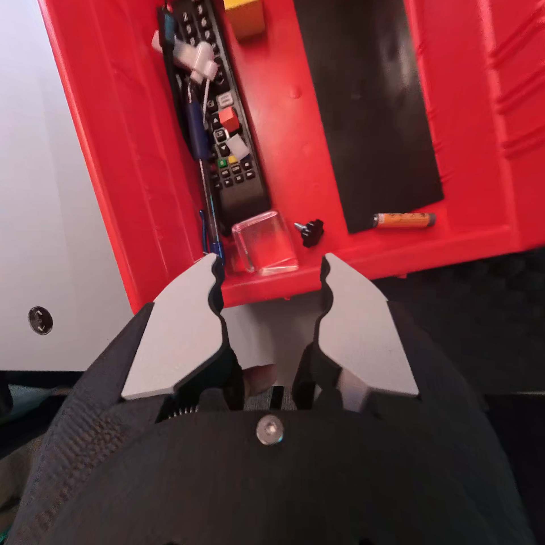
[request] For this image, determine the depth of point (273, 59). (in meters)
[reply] 0.181 meters
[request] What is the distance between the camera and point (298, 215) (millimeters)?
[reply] 192 millimeters
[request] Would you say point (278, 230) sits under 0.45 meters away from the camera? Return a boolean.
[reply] true
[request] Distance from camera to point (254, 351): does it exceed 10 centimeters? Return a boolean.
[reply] true
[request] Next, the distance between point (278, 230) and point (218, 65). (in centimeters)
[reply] 12.8 centimeters
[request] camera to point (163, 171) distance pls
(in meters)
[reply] 0.150 meters
